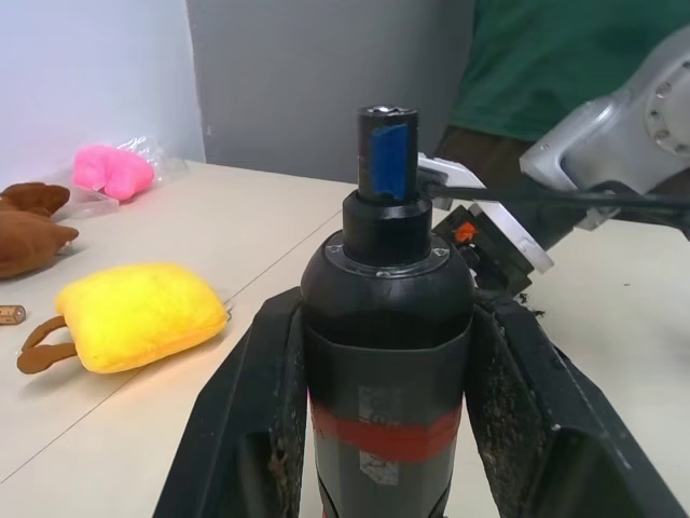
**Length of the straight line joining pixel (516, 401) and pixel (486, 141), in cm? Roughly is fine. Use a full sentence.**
Measured in 3D, the distance from pixel (516, 401) to pixel (486, 141) is 60 centimetres.

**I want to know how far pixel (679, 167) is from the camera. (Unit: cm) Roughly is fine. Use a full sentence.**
From the viewpoint of this photo, pixel (679, 167) is 21 centimetres away.

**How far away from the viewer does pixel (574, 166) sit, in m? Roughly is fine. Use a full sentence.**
The estimated depth of pixel (574, 166) from the camera is 0.23 metres.

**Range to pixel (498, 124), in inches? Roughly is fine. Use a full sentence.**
From where the picture was taken, pixel (498, 124) is about 23 inches away.

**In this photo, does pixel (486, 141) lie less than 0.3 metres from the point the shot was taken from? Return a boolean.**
False

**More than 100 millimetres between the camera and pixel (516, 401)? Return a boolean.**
False

